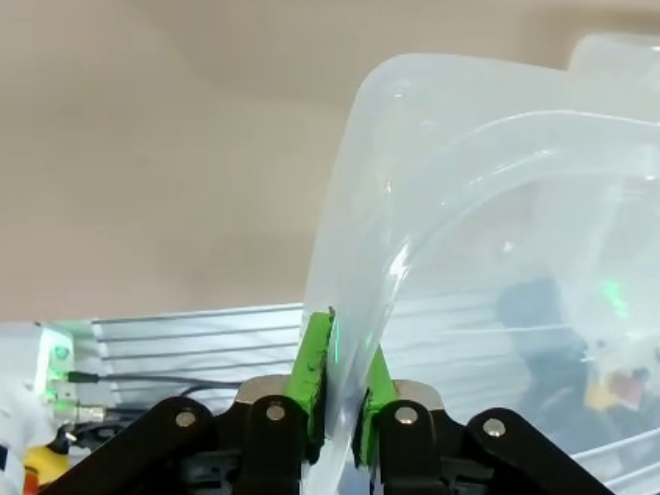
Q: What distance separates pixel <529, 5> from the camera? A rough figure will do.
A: about 32cm
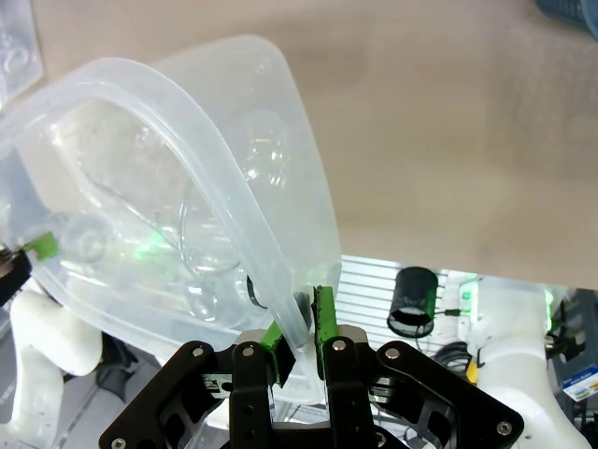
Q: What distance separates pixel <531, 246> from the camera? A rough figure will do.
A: about 31cm
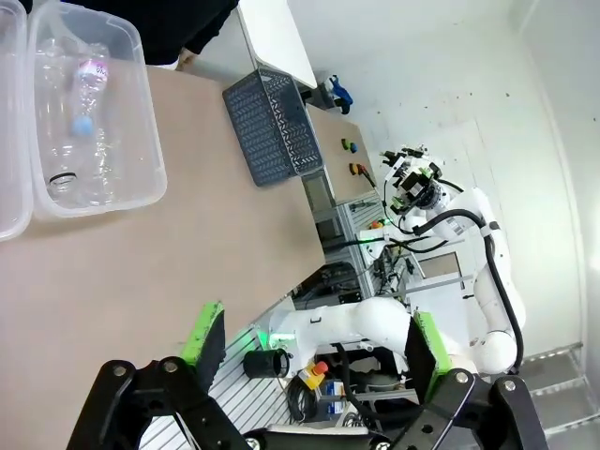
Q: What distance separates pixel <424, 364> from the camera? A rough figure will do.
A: about 12cm
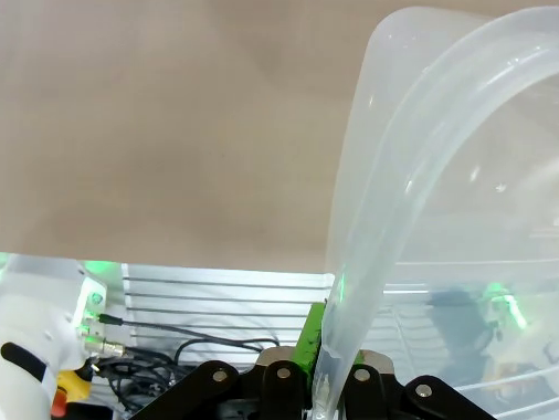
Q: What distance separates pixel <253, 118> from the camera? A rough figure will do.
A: about 30cm
